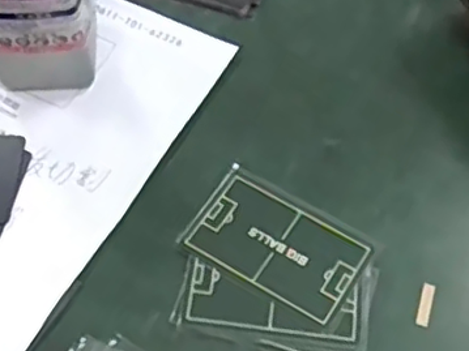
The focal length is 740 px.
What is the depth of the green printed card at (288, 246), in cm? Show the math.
Edges: (205, 202), (352, 287)
Real span ≈ 8.4 cm
Apparent span = √((352 - 205)² + (287 - 202)²) = 170 px
Distance = focal length · real span / apparent span = 740 · 8.4 / 170 = 36.6 cm
